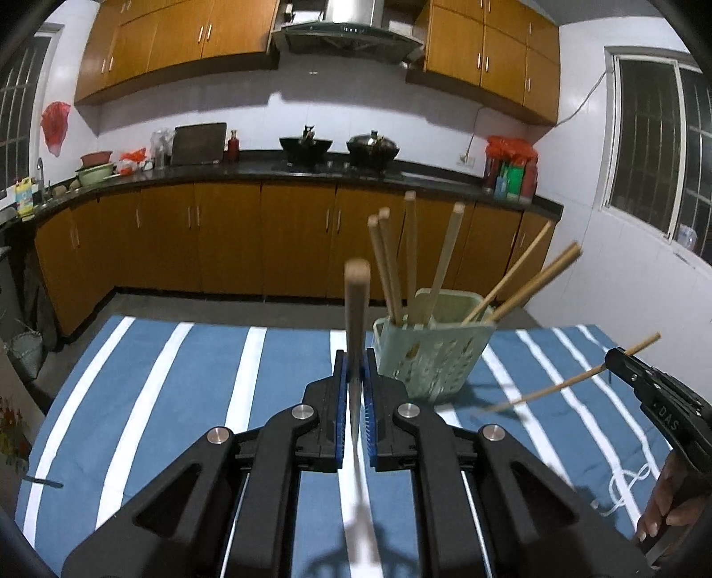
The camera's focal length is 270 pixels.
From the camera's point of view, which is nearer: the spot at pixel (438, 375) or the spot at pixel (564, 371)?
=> spot at pixel (438, 375)
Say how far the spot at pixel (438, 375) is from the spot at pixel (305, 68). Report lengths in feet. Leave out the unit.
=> 6.6
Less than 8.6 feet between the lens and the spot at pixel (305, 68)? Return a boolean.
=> true
